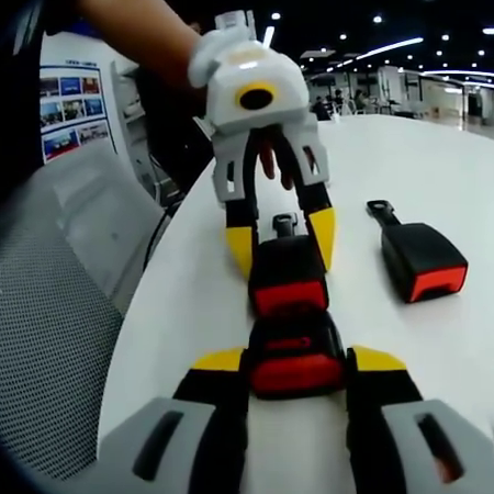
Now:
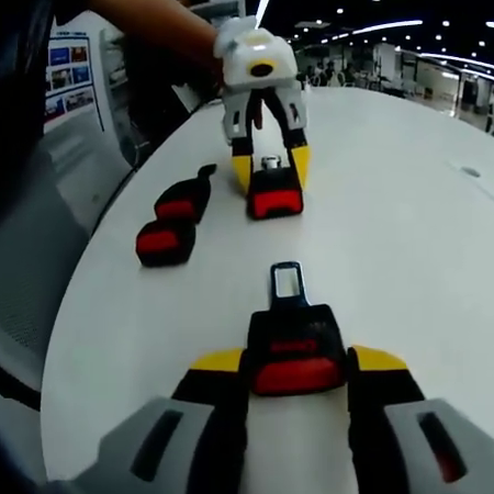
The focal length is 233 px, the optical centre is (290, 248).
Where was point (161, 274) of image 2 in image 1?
[295, 414]
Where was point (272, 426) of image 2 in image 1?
moved
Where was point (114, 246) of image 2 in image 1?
[171, 347]
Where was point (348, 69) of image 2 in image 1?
[357, 96]
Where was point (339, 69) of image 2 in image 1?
[348, 97]
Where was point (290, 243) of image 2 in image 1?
[464, 333]
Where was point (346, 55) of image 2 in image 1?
[352, 82]
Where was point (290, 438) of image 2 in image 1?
moved
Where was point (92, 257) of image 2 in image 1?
[135, 360]
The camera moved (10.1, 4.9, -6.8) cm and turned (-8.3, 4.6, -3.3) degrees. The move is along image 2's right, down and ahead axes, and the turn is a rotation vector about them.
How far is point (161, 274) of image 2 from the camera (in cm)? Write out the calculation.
Match in image 1: (295, 414)
Lens distortion: too large to triangulate
Estimated depth ≈ 17.9 cm
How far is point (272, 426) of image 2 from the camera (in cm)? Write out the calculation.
Match in image 1: it moved, so can't triangulate
Estimated depth ≈ 9.7 cm
